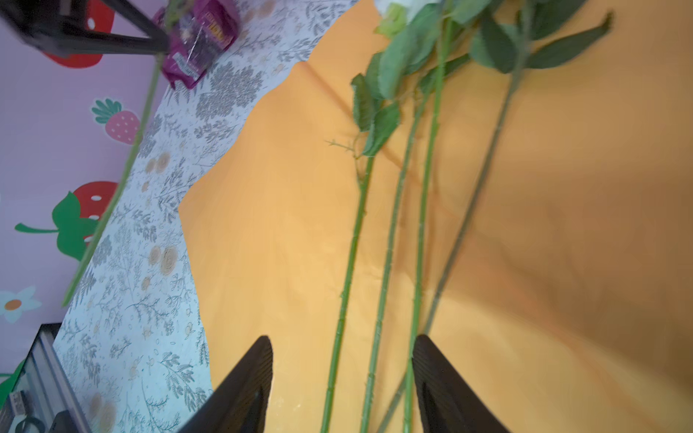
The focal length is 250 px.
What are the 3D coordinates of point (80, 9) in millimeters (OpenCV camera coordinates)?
(-193, -141, 174)

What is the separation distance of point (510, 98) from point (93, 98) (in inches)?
26.91

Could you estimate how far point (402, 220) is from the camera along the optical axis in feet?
0.703

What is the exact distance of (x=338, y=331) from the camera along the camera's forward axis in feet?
0.701

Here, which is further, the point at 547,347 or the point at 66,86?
the point at 66,86

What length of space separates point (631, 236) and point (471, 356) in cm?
11.7

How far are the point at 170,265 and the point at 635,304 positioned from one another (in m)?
0.462

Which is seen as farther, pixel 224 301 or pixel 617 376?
pixel 224 301

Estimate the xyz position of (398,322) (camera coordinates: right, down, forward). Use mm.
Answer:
(40, 77, 197)

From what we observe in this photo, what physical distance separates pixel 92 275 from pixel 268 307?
0.434m

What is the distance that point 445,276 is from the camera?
18.8cm

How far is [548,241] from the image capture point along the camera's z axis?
6.57 inches

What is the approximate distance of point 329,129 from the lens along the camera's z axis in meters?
0.277

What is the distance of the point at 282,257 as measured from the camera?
0.864ft

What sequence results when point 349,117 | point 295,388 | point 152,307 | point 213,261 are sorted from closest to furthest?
point 295,388, point 349,117, point 213,261, point 152,307

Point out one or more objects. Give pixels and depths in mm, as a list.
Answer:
- purple packet [200, 35]: 397 mm

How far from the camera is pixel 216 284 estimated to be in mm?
299

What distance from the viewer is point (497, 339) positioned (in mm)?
168
